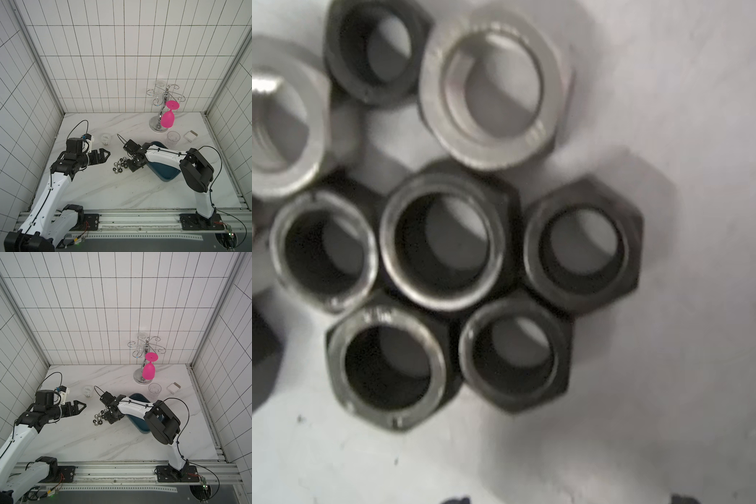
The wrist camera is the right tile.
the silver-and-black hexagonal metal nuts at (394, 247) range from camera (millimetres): 89
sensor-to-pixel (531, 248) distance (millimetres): 85
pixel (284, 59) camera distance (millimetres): 88
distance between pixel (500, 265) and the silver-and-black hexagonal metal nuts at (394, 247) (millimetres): 19
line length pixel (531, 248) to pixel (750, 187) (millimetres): 41
